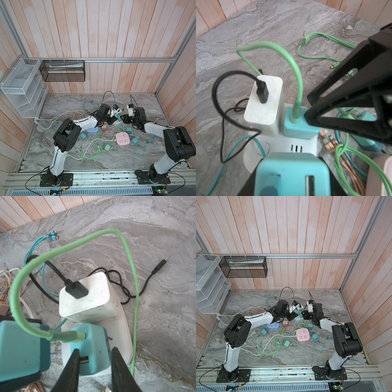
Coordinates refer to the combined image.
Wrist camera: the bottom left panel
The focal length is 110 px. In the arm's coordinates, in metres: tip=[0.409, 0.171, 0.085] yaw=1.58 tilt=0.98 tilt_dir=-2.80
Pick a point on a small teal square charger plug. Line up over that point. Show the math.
Small teal square charger plug: pixel (96, 345)
Where the gripper would land: (91, 354)
Gap right in the picture ≈ 0.006 m
Gap up in the picture ≈ 0.007 m
Picture right, in the arm's axes = (cos(yaw), sin(yaw)) = (cos(1.58), sin(1.58)) = (-0.009, 1.000)
Picture up, in the arm's axes = (-sin(yaw), cos(yaw)) = (-1.000, -0.009)
Move = gap right × picture right + gap up × picture up = 0.006 × (-0.009, 1.000) + 0.007 × (-1.000, -0.009) = (-0.007, 0.006) m
Target = tip + move = (0.409, 0.171) + (-0.007, 0.006) = (0.402, 0.177) m
Distance to move = √((-0.007)² + 0.006²) = 0.009 m
Lined up to begin with (within 0.02 m)? 0.009 < 0.02, so yes
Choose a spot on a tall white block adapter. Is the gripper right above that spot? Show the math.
Tall white block adapter: pixel (87, 306)
Where the gripper would land: (91, 354)
Gap right in the picture ≈ 0.002 m
Gap up in the picture ≈ 0.036 m
Picture right, in the arm's axes = (cos(yaw), sin(yaw)) = (cos(1.58), sin(1.58)) = (-0.009, 1.000)
Picture up, in the arm's axes = (-sin(yaw), cos(yaw)) = (-1.000, -0.009)
Move = gap right × picture right + gap up × picture up = 0.002 × (-0.009, 1.000) + 0.036 × (-1.000, -0.009) = (-0.036, 0.002) m
Target = tip + move = (0.409, 0.171) + (-0.036, 0.002) = (0.373, 0.173) m
Distance to move = √((-0.036)² + 0.002²) = 0.036 m
Lined up (within 0.02 m)? 0.036 ≥ 0.02, so no
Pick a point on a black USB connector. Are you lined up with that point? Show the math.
Black USB connector: pixel (77, 291)
Where the gripper would land: (91, 354)
Gap right in the picture ≈ -0.003 m
Gap up in the picture ≈ 0.047 m
Picture right, in the arm's axes = (cos(yaw), sin(yaw)) = (cos(1.58), sin(1.58)) = (-0.009, 1.000)
Picture up, in the arm's axes = (-sin(yaw), cos(yaw)) = (-1.000, -0.009)
Move = gap right × picture right + gap up × picture up = -0.003 × (-0.009, 1.000) + 0.047 × (-1.000, -0.009) = (-0.047, -0.003) m
Target = tip + move = (0.409, 0.171) + (-0.047, -0.003) = (0.362, 0.168) m
Distance to move = √((-0.047)² + (-0.003)²) = 0.047 m
Lined up (within 0.02 m)? 0.047 ≥ 0.02, so no
